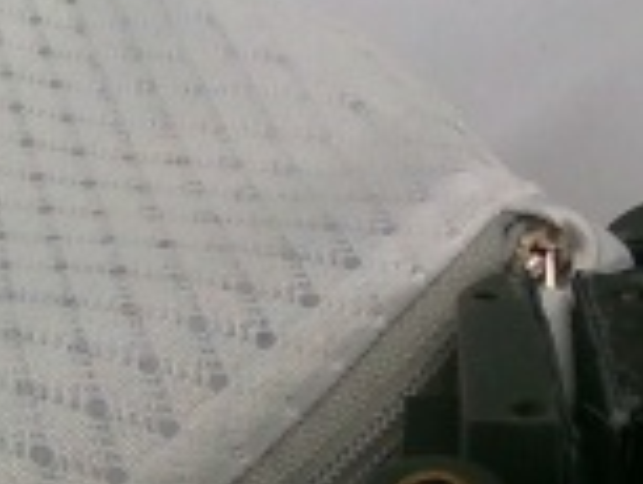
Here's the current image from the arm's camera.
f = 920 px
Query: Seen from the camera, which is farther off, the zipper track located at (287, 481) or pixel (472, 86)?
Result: pixel (472, 86)
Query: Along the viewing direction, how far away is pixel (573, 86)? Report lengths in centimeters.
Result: 22.6
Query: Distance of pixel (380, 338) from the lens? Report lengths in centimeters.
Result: 10.5
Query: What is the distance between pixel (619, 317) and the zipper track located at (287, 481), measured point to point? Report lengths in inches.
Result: 1.6
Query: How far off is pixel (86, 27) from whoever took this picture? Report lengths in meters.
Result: 0.182
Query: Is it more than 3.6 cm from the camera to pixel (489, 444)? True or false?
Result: true
